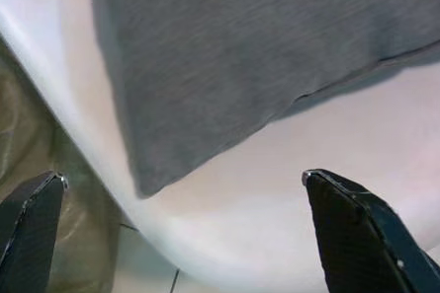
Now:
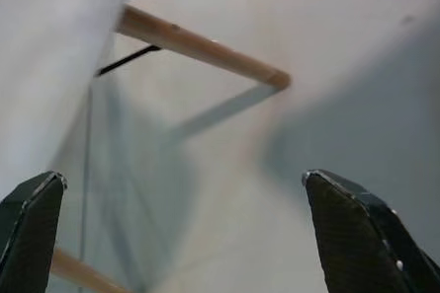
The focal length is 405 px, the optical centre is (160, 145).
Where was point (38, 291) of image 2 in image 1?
on the gripper
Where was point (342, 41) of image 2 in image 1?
out of view
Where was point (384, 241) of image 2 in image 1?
on the gripper
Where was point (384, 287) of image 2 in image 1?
on the gripper
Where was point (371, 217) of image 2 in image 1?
on the gripper
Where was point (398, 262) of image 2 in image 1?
on the gripper
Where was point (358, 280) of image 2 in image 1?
on the gripper
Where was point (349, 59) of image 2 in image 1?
out of view
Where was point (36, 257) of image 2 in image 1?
on the gripper
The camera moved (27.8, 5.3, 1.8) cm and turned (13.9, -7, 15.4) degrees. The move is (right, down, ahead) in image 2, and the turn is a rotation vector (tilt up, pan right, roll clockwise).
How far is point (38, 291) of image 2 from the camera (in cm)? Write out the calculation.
Match in image 1: it moves with the camera, so can't triangulate
Estimated depth: about 8.7 cm
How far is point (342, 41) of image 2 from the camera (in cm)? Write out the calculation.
Match in image 1: out of view, so can't triangulate
Estimated depth: about 52.6 cm
